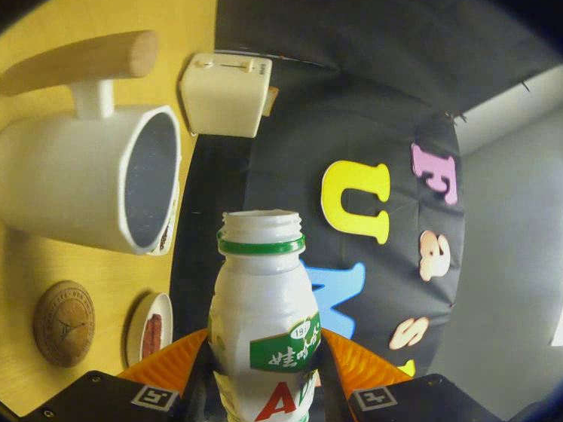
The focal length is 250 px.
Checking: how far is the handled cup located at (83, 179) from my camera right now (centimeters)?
6.5 cm
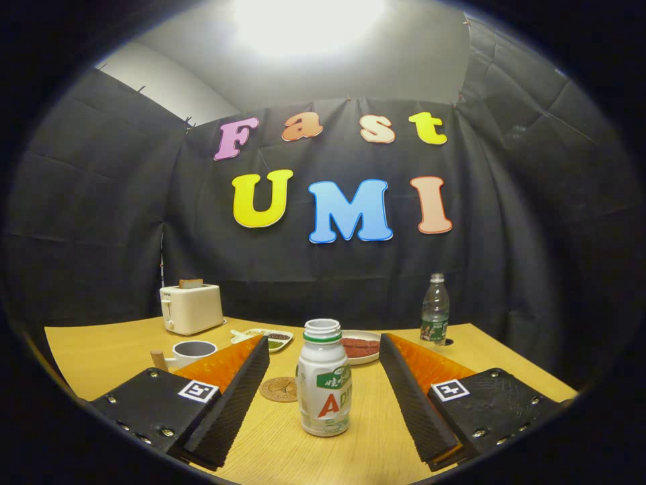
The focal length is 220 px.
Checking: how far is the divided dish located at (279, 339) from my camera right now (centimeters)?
54.8 cm
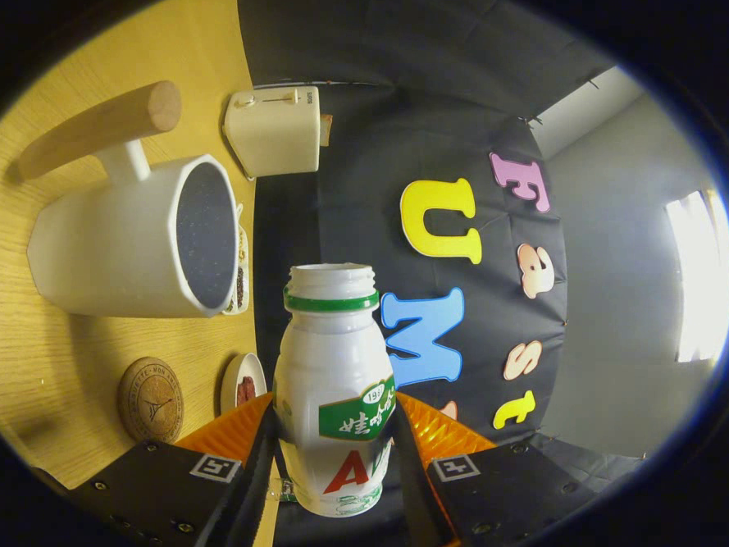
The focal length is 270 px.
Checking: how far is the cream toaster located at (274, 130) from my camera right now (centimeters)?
44.2 cm
